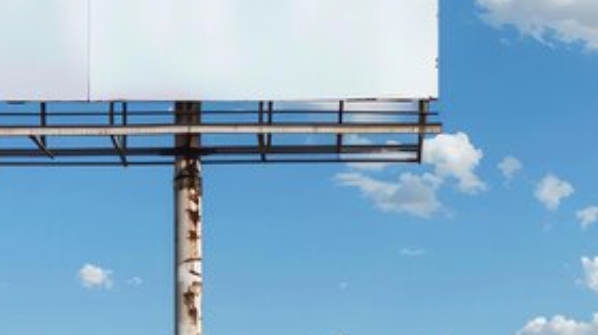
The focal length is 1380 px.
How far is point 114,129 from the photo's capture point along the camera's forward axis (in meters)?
19.3

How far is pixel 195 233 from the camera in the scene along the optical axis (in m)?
19.1

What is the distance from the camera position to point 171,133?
19.3 metres

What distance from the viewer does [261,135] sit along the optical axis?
63.6 ft

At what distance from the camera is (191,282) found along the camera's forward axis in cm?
1895

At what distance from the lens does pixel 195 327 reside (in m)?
18.9

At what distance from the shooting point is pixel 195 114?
19.4 m

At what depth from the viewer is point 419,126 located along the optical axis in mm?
18909

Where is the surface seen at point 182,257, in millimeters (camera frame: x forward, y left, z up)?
(19002, 1581, -1225)

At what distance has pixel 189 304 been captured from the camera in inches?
743
